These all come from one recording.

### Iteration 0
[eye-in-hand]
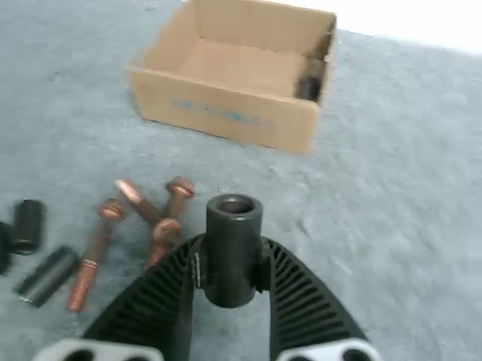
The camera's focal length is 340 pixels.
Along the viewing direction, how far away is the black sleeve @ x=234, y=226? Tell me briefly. The black sleeve @ x=234, y=226 sits about 0.111 m away.
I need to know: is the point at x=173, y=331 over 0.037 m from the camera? yes

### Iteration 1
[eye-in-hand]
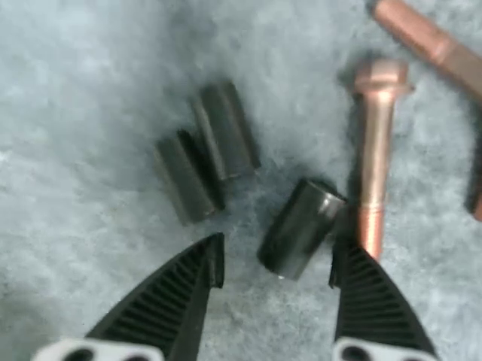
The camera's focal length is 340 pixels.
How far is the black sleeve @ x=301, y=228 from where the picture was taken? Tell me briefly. About 0.114 m.
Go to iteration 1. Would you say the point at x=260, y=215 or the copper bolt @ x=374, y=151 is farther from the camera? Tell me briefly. The point at x=260, y=215 sits farther back.
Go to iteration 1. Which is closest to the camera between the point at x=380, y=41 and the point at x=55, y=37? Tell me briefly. That's the point at x=380, y=41.
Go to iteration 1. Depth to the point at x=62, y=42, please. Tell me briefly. Roughly 0.150 m.
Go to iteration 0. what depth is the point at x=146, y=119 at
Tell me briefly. The camera is 0.310 m from the point at x=146, y=119.
